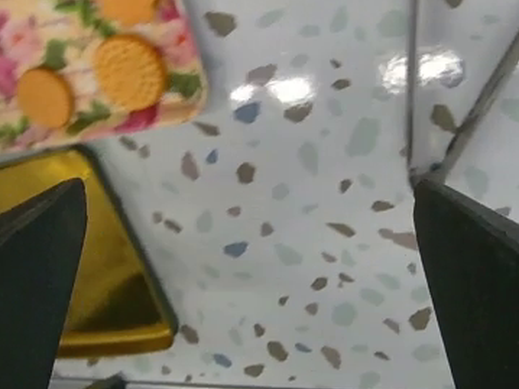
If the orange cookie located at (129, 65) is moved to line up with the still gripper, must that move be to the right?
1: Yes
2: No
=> 1
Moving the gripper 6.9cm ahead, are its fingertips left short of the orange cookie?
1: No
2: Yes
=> 2
